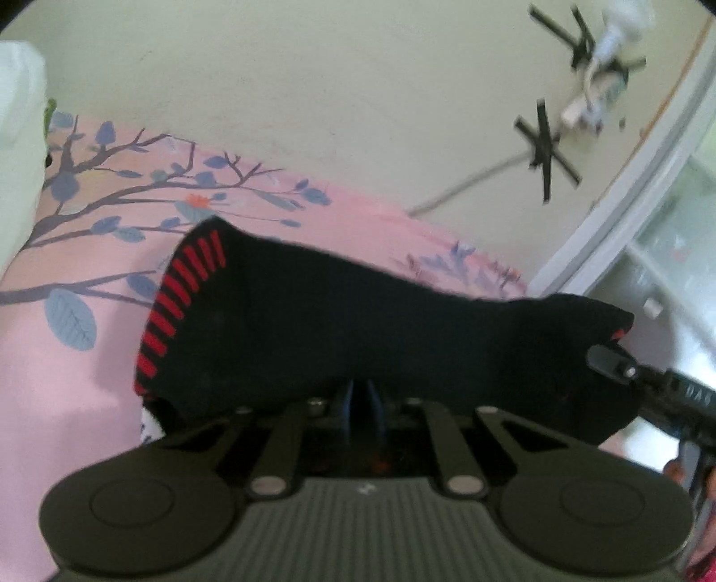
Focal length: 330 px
The distance of the cream wall near column 313, row 90 from pixel column 434, row 282 is about 27.8 cm.
The cream wall near column 313, row 90 has a depth from the camera of 32.6 cm.
By my estimate, pixel column 434, row 282 is 40.6 cm from the camera.
By my estimate, pixel column 263, row 96 is 31.6 cm from the camera.
Of pixel column 109, row 208 and pixel column 509, row 434, the shallower in depth is pixel column 509, row 434.
In terms of distance to the camera, between pixel column 433, row 188 and pixel column 492, row 69 the larger belongs to pixel column 433, row 188.
